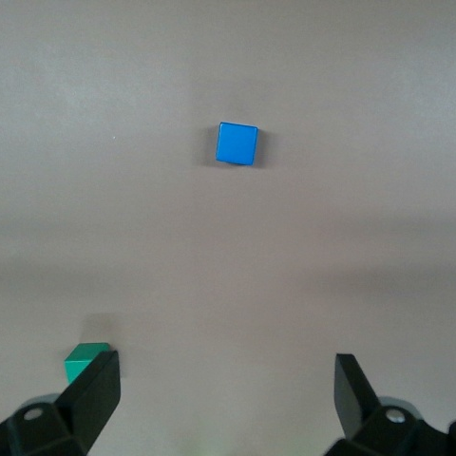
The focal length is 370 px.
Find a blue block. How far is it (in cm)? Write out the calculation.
Position in the image: (237, 142)
Edges: (234, 163), (238, 125)
Size in pixels = √((238 - 234)² + (163 - 125)²) = 38 px
True size ≈ 5.0 cm
Distance from the camera = focal length · true size / size in pixels = 370 · 5.0 / 38 = 48.7 cm
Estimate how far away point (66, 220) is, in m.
0.552
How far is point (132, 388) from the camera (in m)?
0.623
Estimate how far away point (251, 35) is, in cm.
49.1
